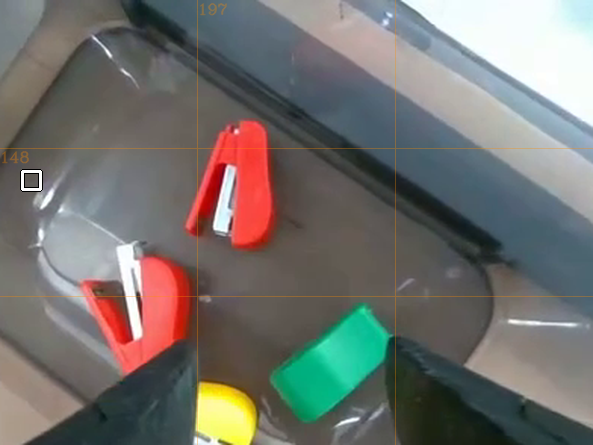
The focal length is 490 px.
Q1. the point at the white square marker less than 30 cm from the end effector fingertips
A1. yes

